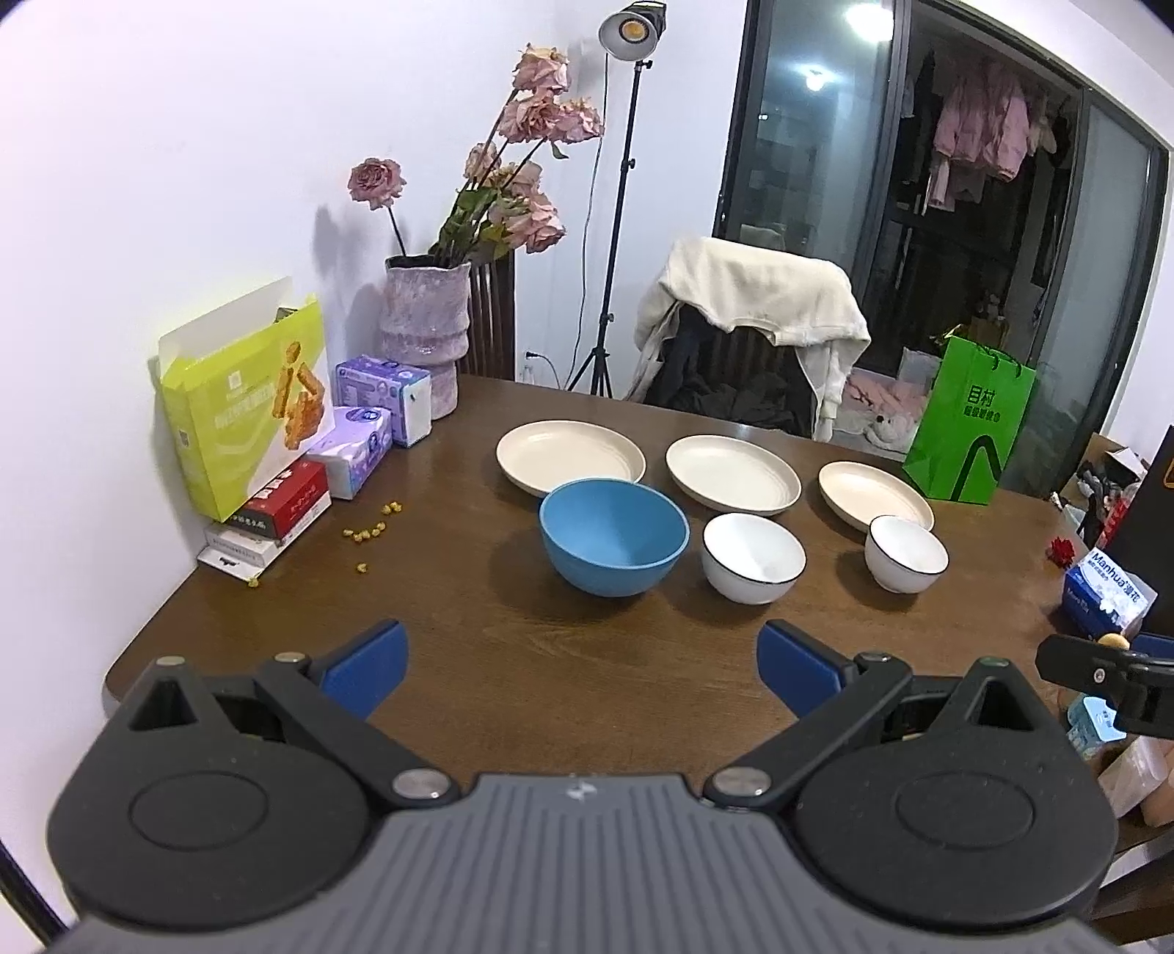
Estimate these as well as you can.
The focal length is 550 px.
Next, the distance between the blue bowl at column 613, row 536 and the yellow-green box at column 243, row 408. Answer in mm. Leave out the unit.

433

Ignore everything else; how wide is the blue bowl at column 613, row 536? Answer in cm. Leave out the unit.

15.4

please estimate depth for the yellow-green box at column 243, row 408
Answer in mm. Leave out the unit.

483

